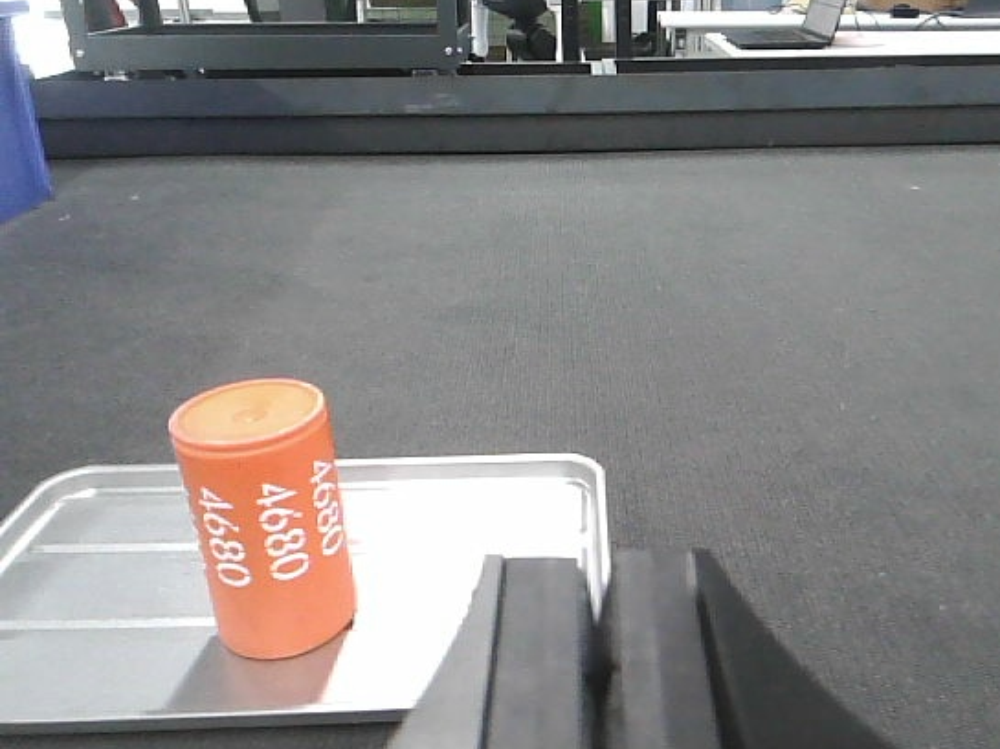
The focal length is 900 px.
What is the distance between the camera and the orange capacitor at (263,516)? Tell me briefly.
From the lens, the orange capacitor at (263,516) is about 27.4 cm away.
